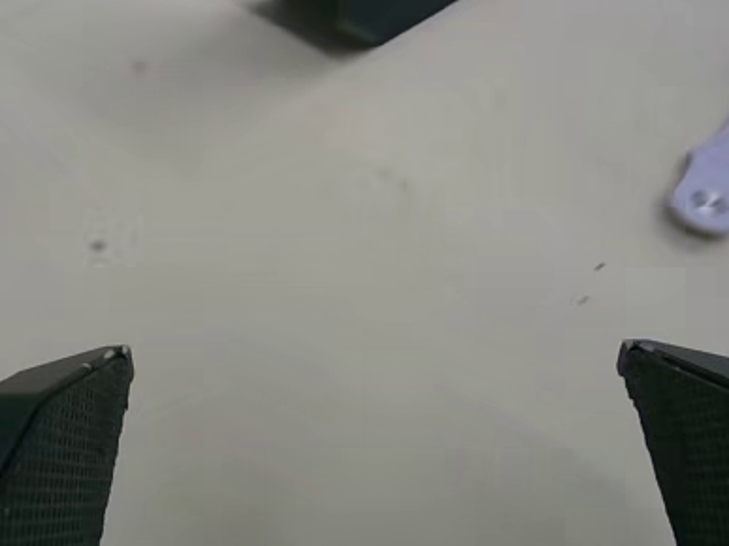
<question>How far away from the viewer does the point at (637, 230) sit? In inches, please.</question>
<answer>8.5 in</answer>
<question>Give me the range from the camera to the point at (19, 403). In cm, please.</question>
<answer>7.1 cm</answer>
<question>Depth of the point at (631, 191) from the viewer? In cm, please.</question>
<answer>22.7 cm</answer>
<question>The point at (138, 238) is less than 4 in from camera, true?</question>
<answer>no</answer>
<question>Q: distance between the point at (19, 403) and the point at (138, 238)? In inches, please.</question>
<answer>5.5 in</answer>
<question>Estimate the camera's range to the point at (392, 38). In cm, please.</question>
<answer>27.6 cm</answer>
